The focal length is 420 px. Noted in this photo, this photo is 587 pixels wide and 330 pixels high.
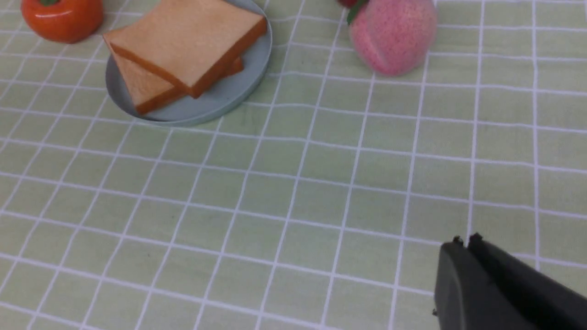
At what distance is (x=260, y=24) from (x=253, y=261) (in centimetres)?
25.2

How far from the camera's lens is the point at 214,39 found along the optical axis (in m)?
0.431

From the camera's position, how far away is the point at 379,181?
1.175 feet

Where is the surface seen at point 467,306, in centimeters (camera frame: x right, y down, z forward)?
(3.3, 2.7, 8.4)

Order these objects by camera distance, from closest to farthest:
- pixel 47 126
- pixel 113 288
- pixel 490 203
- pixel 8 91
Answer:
pixel 490 203 < pixel 113 288 < pixel 47 126 < pixel 8 91

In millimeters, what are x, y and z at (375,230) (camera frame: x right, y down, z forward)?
(59, 47, 338)

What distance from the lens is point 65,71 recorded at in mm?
504

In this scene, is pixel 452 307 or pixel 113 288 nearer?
pixel 452 307

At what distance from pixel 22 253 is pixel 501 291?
430mm

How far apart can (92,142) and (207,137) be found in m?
0.128

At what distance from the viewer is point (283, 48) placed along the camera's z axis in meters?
0.456

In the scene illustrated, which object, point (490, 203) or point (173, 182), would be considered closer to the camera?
point (490, 203)

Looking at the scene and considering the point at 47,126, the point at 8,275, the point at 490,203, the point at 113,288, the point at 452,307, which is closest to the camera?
the point at 452,307

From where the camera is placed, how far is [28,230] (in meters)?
0.401

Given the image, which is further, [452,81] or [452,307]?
[452,81]

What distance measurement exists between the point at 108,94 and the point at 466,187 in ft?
1.205

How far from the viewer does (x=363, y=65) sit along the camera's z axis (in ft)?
1.396

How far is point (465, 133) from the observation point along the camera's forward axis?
366 mm

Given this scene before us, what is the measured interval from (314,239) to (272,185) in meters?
0.066

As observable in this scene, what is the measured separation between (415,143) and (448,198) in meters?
0.059

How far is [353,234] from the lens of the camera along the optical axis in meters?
0.339

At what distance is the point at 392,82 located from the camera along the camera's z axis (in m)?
0.408

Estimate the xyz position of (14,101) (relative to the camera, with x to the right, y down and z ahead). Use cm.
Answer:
(-34.2, -8.4, 49.5)
